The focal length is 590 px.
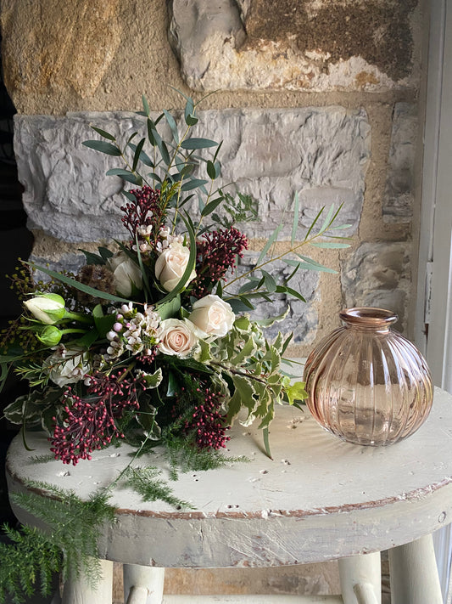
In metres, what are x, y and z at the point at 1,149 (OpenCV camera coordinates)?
(-0.39, -0.26, 1.01)

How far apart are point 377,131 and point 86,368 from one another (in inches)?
26.0

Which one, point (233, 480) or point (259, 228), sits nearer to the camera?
point (233, 480)

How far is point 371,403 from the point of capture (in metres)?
0.64

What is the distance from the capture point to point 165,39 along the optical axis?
97 centimetres

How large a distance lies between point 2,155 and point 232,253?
0.54 m

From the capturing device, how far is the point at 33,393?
687 millimetres

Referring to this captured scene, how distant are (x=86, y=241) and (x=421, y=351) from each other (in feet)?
2.05

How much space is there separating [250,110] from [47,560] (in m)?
0.75

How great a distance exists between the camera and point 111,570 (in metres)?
0.70

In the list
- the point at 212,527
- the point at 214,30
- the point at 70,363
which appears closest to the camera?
the point at 212,527

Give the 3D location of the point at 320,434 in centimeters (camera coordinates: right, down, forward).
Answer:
(11, 16, 70)

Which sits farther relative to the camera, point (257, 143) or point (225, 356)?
point (257, 143)

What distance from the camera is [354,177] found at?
39.9 inches

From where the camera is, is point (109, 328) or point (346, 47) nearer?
point (109, 328)

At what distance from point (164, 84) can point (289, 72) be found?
212 mm

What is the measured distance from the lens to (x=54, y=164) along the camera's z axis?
1.00 m

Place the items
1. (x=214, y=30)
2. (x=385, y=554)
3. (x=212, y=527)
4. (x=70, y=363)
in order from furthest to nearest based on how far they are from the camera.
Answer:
(x=385, y=554) → (x=214, y=30) → (x=70, y=363) → (x=212, y=527)

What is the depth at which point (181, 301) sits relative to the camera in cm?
72

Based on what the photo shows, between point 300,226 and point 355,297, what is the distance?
169mm

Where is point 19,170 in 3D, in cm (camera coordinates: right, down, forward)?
(-36, -23, 102)

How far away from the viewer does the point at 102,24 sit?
964mm

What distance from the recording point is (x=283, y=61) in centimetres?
97
